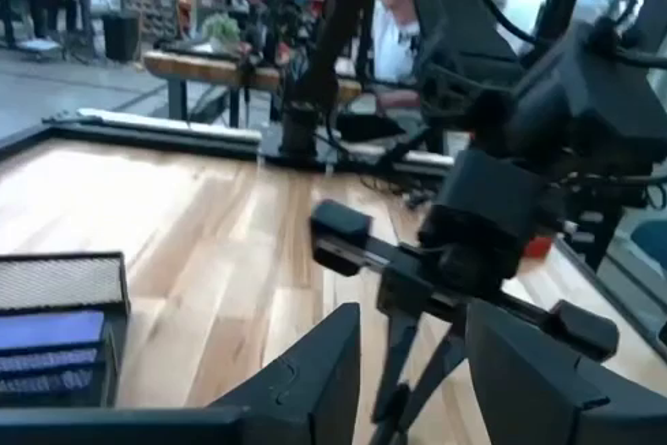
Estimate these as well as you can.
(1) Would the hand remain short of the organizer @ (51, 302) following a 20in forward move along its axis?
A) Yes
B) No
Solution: B
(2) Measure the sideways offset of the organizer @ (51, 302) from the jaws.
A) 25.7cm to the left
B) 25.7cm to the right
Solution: A
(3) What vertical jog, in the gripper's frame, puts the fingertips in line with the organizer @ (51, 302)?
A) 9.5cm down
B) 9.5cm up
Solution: A
